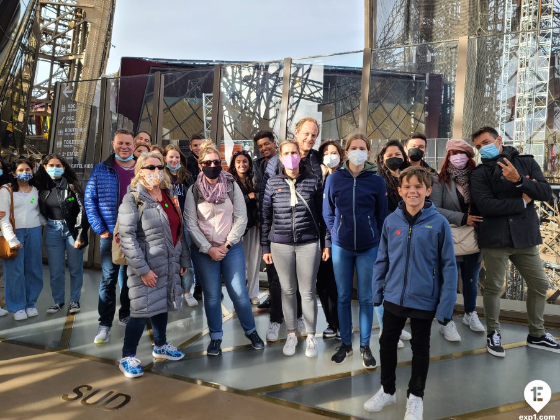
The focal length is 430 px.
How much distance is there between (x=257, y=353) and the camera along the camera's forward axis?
3.77m

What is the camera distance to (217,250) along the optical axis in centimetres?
360

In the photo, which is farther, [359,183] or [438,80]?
[438,80]

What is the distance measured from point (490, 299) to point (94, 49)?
29259 mm

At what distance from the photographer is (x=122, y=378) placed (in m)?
3.31

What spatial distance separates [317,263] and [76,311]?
2.97 m

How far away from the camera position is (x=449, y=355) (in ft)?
12.3

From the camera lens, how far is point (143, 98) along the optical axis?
645 centimetres

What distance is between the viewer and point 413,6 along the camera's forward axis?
12.7 meters

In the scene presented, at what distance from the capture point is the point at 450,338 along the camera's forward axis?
405cm

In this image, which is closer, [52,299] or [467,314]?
[467,314]

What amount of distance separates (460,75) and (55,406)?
16.3 ft

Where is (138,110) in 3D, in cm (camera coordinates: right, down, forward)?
(-219, -154, 650)

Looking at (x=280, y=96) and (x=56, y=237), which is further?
(x=280, y=96)

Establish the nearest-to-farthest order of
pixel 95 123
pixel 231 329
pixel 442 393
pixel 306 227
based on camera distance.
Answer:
pixel 442 393, pixel 306 227, pixel 231 329, pixel 95 123

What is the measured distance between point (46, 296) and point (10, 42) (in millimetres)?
11733

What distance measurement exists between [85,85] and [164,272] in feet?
16.9

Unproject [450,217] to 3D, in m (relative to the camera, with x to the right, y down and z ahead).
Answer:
(1.56, 0.07, 3.96)

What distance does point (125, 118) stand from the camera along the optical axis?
655cm

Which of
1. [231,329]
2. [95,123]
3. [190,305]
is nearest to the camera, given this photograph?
[231,329]

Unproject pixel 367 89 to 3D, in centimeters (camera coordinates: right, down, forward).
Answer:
(108, -149, 529)

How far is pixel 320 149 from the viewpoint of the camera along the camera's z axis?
404 cm

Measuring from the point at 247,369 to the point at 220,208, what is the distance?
135cm
